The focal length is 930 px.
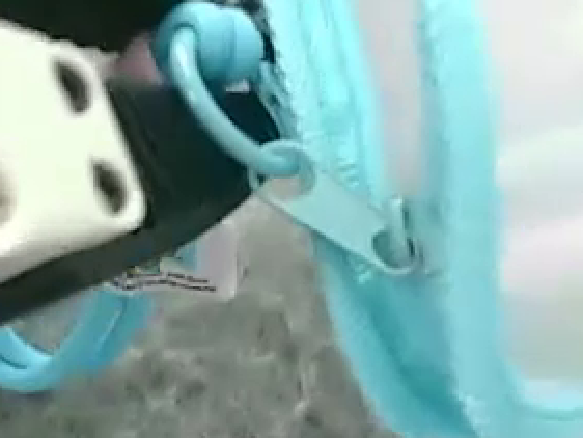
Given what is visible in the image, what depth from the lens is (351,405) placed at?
0.773 ft

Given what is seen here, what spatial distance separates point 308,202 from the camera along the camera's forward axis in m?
0.147

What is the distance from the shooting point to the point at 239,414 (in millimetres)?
230

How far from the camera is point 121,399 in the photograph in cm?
22.6

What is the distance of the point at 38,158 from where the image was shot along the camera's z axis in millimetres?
97

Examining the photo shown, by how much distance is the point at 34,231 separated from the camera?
9.3 cm

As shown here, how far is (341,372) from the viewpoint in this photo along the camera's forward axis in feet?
0.783

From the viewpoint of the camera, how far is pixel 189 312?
0.781 ft

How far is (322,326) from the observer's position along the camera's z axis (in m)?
0.243
